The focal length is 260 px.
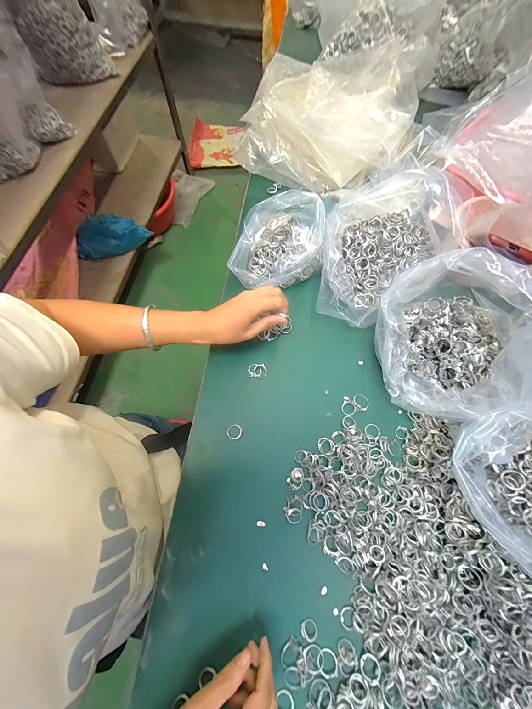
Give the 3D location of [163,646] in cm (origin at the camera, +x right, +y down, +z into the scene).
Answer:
(-11.2, 32.0, 29.0)

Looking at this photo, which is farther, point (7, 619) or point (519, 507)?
point (519, 507)

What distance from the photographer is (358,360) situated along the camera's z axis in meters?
0.42

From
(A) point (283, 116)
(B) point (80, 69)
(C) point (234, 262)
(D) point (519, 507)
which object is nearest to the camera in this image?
(D) point (519, 507)

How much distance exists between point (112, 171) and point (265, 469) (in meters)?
1.50

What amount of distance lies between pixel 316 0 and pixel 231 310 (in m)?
1.07

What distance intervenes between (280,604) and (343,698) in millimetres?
98

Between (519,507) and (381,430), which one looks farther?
(381,430)

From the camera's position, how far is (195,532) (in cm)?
32.9

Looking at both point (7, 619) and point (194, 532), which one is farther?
point (194, 532)

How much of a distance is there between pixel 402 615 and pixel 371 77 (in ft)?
3.27

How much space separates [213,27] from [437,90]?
83.36 inches

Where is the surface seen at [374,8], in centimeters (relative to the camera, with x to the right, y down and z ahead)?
(26.0, -82.9, 63.2)

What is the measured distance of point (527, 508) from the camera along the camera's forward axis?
0.911 ft

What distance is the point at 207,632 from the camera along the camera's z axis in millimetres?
296

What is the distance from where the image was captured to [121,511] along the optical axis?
0.23 meters

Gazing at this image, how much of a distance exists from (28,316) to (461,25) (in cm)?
105.9

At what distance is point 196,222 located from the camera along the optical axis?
1430 mm

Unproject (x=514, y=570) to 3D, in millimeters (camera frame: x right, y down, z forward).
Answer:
(260, 226, 276)

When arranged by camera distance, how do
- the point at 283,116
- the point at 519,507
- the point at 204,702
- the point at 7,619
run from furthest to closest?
the point at 283,116 → the point at 519,507 → the point at 204,702 → the point at 7,619

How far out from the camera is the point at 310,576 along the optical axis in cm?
31.9

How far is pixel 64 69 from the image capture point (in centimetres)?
79.9

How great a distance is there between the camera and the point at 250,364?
1.331 feet
